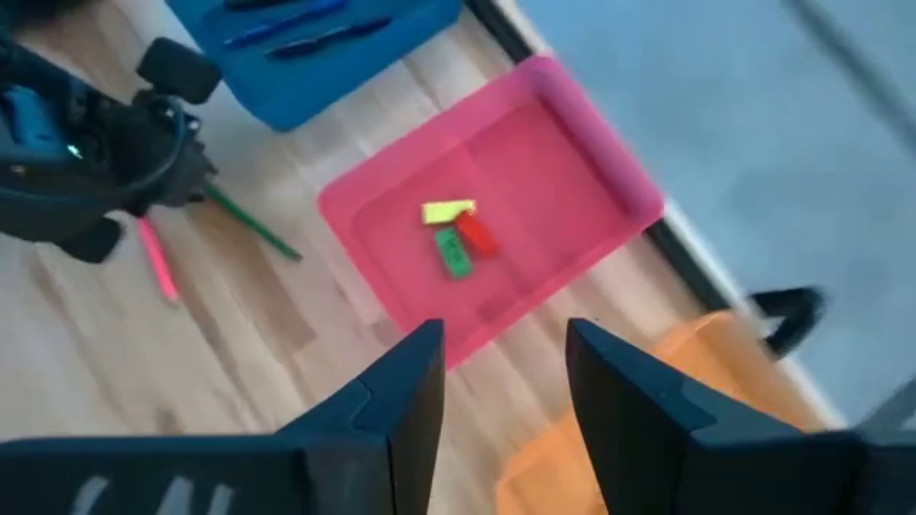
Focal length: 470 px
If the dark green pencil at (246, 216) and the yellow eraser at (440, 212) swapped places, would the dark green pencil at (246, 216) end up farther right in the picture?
Yes.
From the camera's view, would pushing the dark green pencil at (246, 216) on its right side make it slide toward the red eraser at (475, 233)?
No.
